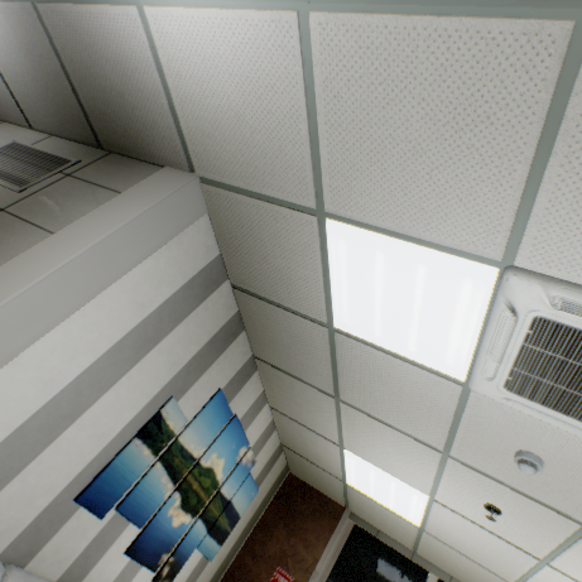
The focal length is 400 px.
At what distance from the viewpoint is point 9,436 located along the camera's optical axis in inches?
91.4

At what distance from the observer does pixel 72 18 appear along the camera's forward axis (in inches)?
95.8

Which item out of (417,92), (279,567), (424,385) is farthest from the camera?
(279,567)

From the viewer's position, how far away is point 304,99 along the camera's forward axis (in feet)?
6.07

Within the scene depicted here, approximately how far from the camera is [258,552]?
18.3 feet

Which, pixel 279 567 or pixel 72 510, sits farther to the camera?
pixel 279 567

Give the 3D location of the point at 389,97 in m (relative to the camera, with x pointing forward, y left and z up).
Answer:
(1.61, -0.41, 0.79)

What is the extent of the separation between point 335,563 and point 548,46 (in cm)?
617

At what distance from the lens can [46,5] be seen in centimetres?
250

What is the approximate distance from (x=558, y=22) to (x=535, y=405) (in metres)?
1.86

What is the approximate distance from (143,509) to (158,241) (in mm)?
2322

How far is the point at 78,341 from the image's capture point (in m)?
2.47

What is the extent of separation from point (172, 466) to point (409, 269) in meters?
2.77

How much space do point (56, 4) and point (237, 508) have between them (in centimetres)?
513

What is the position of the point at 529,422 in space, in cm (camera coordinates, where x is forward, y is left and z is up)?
(237, -145, -79)

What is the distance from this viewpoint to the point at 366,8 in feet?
4.78

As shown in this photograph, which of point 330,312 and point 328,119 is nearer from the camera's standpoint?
point 328,119

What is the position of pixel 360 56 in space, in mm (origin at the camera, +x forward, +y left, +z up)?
(1571, -281, 938)

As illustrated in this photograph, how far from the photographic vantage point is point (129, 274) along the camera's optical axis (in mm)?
2593

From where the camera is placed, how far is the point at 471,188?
64.9 inches

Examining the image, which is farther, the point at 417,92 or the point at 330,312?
the point at 330,312

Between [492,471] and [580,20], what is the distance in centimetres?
289

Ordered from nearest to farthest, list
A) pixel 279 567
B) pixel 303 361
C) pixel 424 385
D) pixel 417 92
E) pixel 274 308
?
pixel 417 92, pixel 424 385, pixel 274 308, pixel 303 361, pixel 279 567
